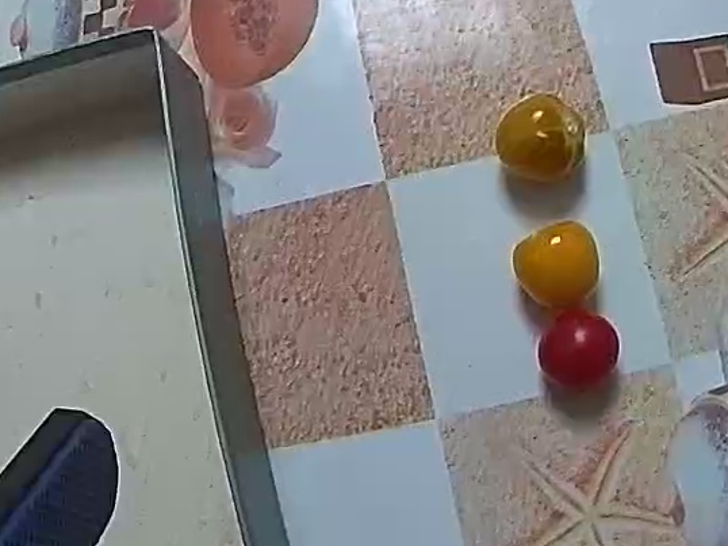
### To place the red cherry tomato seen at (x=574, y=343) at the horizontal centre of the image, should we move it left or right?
Left.

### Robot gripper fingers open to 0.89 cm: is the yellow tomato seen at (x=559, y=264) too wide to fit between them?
Yes.

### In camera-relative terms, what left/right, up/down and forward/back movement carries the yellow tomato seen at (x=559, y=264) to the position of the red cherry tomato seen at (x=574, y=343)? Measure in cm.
0.3 cm to the right, 1.9 cm down, 0.3 cm back.

